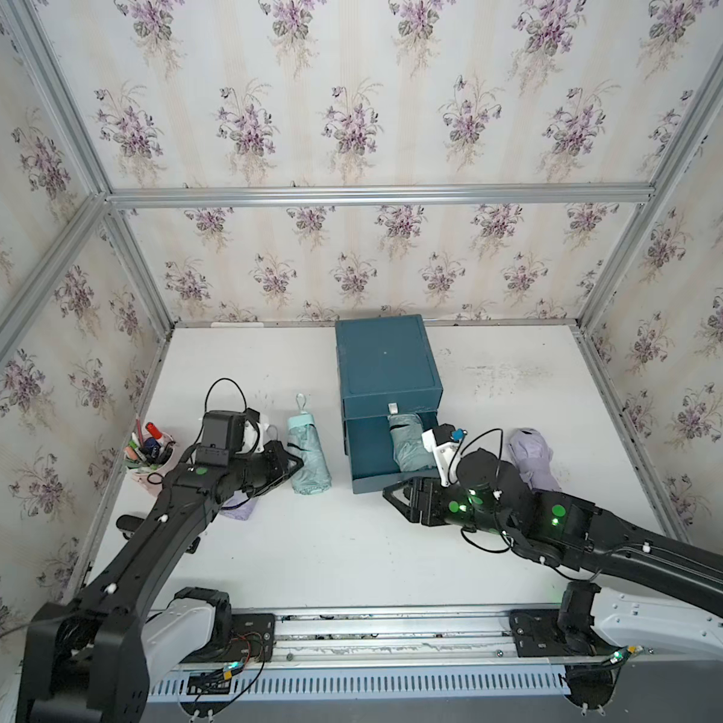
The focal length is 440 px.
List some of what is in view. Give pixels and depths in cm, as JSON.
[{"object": "cup of coloured pens", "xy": [146, 443], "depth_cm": 87.7}]
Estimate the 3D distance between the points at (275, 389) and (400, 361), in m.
0.38
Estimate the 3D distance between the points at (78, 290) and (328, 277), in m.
0.56
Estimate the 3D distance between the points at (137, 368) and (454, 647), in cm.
94.9
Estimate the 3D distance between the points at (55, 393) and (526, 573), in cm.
94.3
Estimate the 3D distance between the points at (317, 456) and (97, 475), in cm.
50.2
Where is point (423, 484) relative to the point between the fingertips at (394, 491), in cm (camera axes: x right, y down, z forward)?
3.6, -3.3, -7.7
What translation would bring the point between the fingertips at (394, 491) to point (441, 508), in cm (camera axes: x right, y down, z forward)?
5.9, -0.2, -9.1
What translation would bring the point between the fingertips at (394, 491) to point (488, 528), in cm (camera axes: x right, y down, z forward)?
11.4, 1.1, -13.3
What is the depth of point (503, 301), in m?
1.23
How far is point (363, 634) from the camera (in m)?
0.76
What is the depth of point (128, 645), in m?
0.40
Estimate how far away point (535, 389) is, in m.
1.10
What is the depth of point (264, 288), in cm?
118.4
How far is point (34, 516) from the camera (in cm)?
77.4
